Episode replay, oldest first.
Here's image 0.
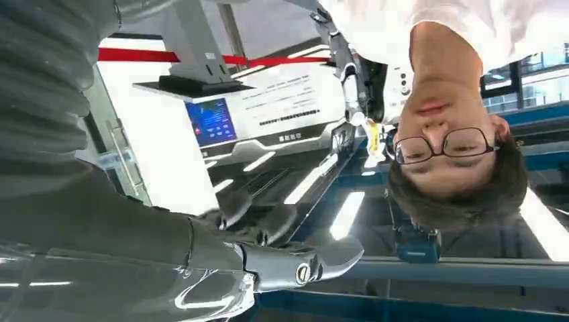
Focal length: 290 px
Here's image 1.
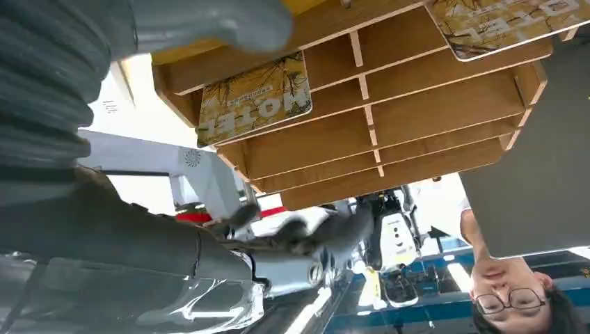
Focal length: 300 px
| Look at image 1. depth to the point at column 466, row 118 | 0.2 m |
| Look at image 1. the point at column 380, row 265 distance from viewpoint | 2.0 m |
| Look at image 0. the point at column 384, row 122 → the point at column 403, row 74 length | 0.3 m |
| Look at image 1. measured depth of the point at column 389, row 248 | 2.0 m |
